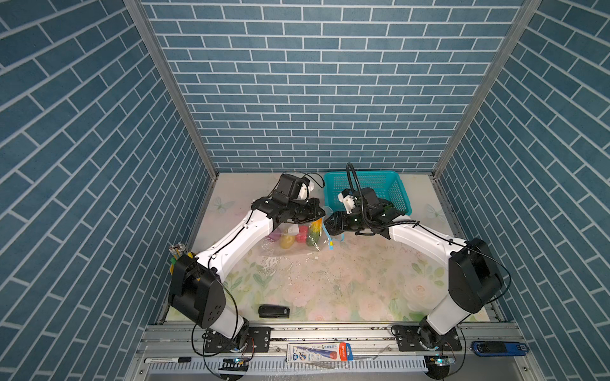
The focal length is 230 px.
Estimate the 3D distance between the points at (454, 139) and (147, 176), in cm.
125.7
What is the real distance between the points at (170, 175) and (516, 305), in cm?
132.1
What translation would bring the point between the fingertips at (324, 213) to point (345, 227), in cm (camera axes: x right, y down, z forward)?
6.8, 4.5, -3.1
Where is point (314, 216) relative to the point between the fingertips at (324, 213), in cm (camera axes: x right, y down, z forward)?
-3.5, 0.1, -10.5
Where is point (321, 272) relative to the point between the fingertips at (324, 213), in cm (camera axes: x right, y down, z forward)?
-1.0, 23.5, 8.9
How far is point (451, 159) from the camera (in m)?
1.162
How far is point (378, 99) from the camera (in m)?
0.954
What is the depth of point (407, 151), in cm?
116.8
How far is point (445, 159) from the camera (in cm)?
119.0
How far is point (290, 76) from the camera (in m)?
0.886
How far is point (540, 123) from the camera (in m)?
0.693
